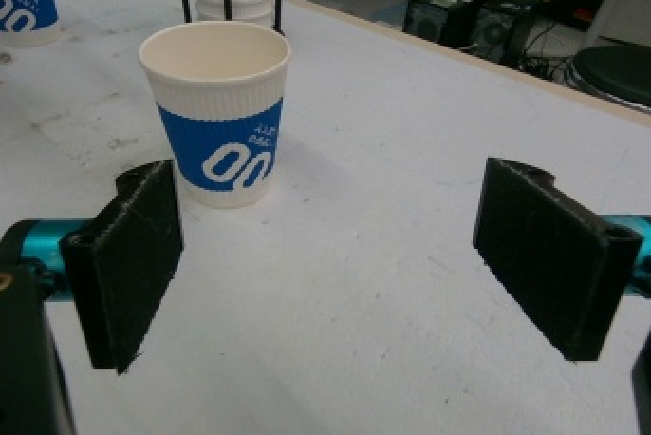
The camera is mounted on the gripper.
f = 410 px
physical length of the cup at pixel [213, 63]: 4.3 in.
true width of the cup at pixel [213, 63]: 2.5 in.
